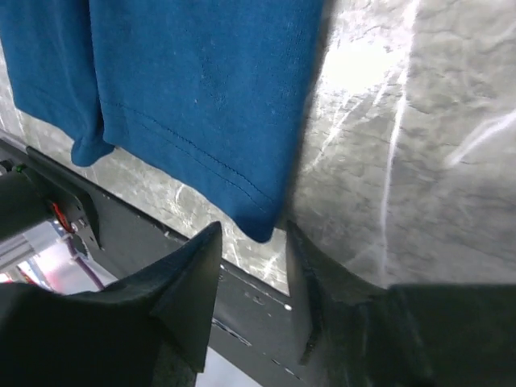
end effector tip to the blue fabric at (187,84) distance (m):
0.07
